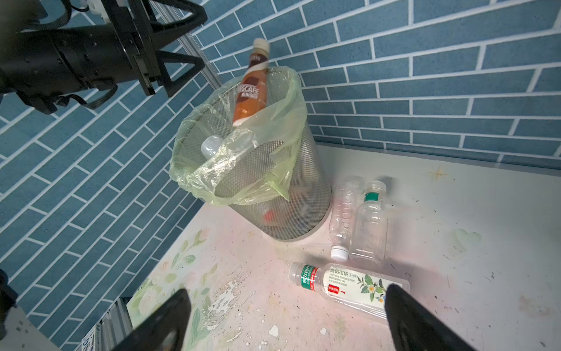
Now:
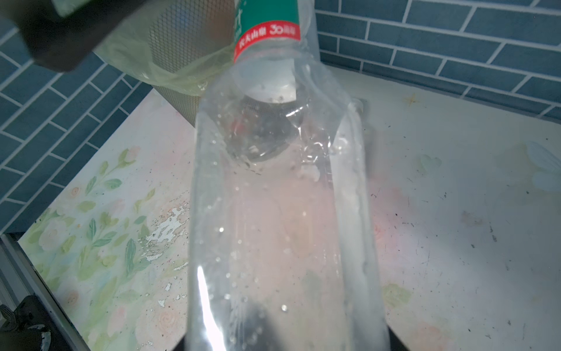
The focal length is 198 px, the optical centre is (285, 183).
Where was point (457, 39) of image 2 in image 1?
[467, 120]
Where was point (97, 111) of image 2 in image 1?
[184, 203]
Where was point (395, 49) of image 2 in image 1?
[411, 132]
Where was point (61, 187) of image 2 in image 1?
[157, 261]
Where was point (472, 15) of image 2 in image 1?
[472, 103]
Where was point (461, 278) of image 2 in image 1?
out of view
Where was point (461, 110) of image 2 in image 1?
[497, 179]
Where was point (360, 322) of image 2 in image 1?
moved
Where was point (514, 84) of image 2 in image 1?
[553, 149]
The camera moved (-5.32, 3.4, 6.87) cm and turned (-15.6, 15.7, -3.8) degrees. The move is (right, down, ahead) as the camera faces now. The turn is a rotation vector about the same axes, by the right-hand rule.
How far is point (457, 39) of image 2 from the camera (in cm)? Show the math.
In image 1: (467, 120)
Lens distortion: small, but non-square pixels can throw off triangulation
Estimated depth ~ 34.2 cm
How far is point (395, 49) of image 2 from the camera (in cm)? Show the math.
In image 1: (411, 132)
Lens distortion: small, but non-square pixels can throw off triangulation
Estimated depth ~ 40.8 cm
